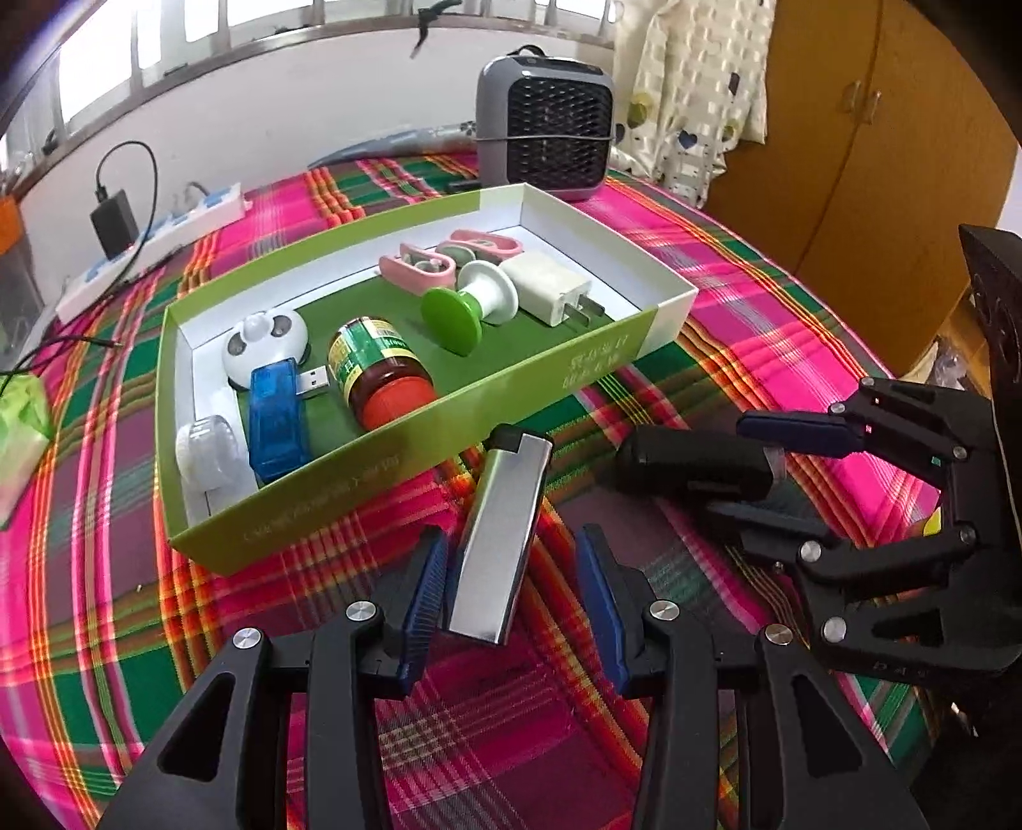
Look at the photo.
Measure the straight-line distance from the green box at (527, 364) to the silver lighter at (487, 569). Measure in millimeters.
66 millimeters
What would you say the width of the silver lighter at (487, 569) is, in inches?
0.8 inches
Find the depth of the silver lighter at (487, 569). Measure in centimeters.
11.3 centimeters
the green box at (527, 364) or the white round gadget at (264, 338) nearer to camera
the green box
